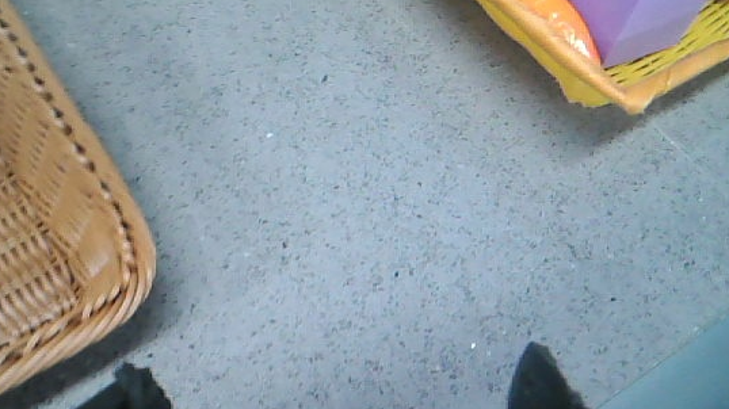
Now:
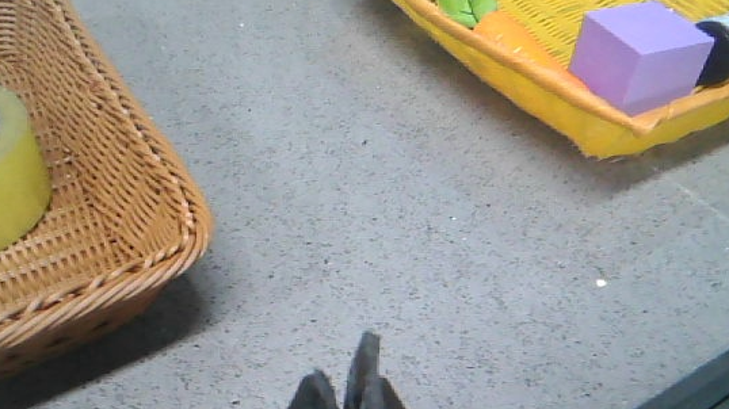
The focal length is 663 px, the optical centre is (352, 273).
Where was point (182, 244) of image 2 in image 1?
[123, 284]
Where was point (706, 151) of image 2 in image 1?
[699, 86]
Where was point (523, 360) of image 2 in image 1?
[487, 362]
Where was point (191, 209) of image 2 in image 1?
[129, 236]
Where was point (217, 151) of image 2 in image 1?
[155, 93]
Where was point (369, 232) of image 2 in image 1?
[330, 205]
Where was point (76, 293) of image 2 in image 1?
[13, 355]
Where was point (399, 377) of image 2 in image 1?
[361, 385]
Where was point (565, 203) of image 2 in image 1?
[542, 162]
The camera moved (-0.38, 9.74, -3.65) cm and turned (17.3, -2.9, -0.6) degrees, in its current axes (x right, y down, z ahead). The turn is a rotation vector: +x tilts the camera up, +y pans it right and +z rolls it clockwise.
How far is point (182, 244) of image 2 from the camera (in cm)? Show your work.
Match in image 1: (123, 284)
Lens distortion: small
Corrected for the turn = (123, 284) rotated by (-17.3, 2.9, 0.6) degrees = (148, 487)
Parallax in y = 487 - 244 = 243 px
Pixels from centre = 487 - 273 = 214 px
Depth = (focal length * move down - pixels from centre * move ahead) / parallax = (663 * 9.74 - 214 * (-3.65)) / 243 = (6457.62 - (-781.1)) / 243 = 7238.72 / 243 = 29.8 cm
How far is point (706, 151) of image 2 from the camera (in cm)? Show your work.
Match in image 1: (699, 86)
Lens distortion: small
Corrected for the turn = (699, 86) rotated by (-17.3, 2.9, 0.6) degrees = (730, 292)
Parallax in y = 292 - 151 = 141 px
Pixels from centre = 292 - 273 = 19 px
Depth = (focal length * move down - pixels from centre * move ahead) / parallax = (663 * 9.74 - 19 * (-3.65)) / 141 = (6457.62 - (-69.35)) / 141 = 6526.97 / 141 = 46.3 cm
